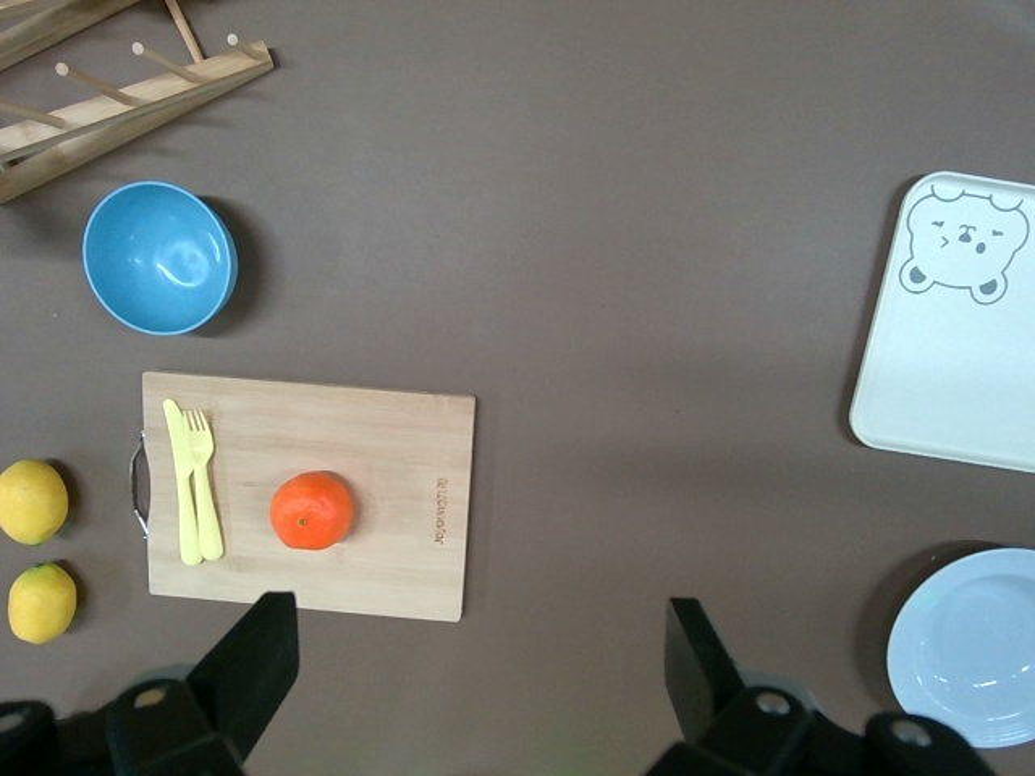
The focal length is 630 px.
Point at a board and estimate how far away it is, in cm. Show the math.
Pixel: (405, 437)
Edges: (150, 485), (468, 509)
Apparent span = sqrt((468 - 150)^2 + (509 - 485)^2) = 319 px
Physical span: about 32.6 cm
Distance from the camera = focal length * physical span / apparent span = 630 * 32.6 / 319 = 64.4 cm
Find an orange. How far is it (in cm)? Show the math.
Pixel: (312, 510)
Edges: (272, 527), (353, 495)
Apparent span = sqrt((353 - 272)^2 + (527 - 495)^2) = 87 px
Physical span: about 7.9 cm
Distance from the camera = focal length * physical span / apparent span = 630 * 7.9 / 87 = 57.2 cm
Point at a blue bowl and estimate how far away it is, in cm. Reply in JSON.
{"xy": [159, 256], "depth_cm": 58.9}
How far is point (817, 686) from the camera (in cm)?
67.1
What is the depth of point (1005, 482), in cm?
63.1
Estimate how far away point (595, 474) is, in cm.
63.6
